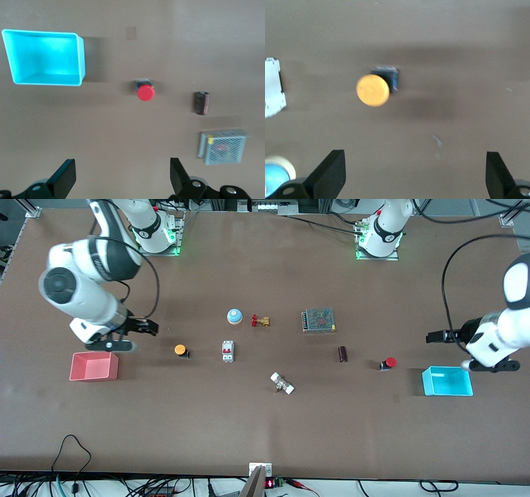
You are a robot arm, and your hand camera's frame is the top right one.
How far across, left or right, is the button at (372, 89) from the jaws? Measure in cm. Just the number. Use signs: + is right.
-6.2
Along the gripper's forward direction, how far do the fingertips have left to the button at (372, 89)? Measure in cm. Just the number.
13.4
